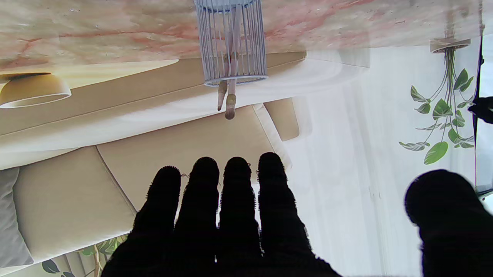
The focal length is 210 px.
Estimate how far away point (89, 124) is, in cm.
46.6
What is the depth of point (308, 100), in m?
0.649
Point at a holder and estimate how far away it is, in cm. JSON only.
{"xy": [231, 42], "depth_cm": 25.1}
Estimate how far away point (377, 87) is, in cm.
75.4
